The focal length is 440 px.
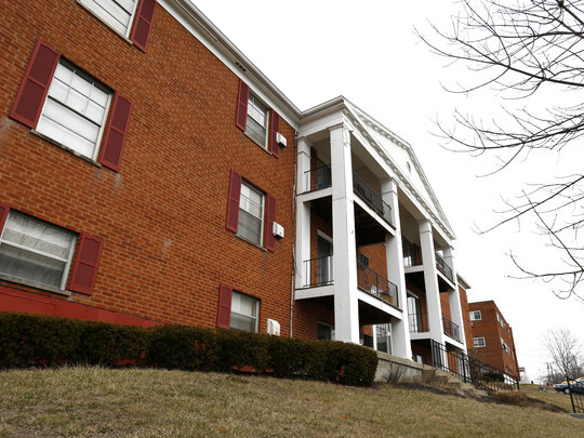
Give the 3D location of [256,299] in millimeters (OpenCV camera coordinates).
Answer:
(-954, 2169, 11817)

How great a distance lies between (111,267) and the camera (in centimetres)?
818

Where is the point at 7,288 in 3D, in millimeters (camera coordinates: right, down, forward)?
(-4371, 1062, 6603)

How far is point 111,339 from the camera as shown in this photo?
6.67m

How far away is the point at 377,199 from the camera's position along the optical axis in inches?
771

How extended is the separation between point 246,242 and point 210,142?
2.84 meters

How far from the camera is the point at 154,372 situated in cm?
637

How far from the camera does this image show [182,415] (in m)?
4.62

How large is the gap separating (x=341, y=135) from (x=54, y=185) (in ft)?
31.8

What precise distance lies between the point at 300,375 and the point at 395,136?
525 inches

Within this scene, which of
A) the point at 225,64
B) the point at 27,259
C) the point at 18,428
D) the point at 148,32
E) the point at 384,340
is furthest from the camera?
the point at 384,340

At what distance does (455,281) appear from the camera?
965 inches

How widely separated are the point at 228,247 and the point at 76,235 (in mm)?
4043

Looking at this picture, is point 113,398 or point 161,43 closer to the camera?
point 113,398

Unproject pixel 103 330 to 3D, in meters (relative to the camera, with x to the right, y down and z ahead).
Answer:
(-2.89, 1.71, 6.63)

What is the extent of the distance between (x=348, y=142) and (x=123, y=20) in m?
7.98

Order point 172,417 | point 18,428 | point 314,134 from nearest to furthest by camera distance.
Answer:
point 18,428
point 172,417
point 314,134

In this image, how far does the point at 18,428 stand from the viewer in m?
3.73

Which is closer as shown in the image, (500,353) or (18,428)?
(18,428)

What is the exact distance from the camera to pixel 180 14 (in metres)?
11.6

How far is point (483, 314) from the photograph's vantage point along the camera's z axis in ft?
168

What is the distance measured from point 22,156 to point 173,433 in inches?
219

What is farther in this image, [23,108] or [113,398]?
[23,108]
